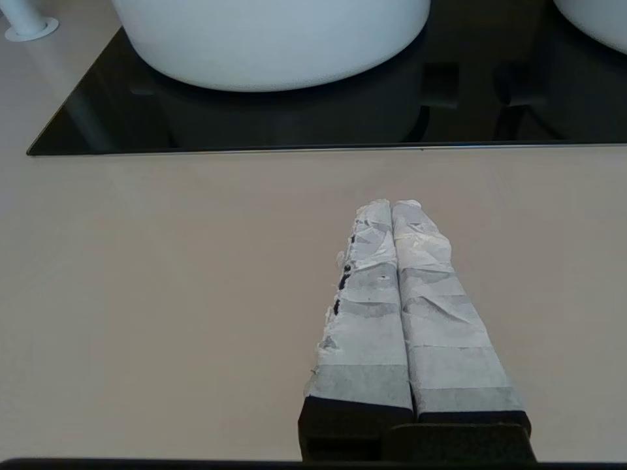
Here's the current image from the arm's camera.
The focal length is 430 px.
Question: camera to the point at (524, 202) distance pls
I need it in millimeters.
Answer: Looks like 282 mm.

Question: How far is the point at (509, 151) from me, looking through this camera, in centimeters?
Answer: Its depth is about 31.5 cm.

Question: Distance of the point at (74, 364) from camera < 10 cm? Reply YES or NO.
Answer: NO

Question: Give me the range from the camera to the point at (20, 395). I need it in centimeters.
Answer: I'd say 24.5 cm.

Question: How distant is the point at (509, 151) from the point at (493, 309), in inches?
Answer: ~5.6 in

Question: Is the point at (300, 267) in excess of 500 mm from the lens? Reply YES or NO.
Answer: NO

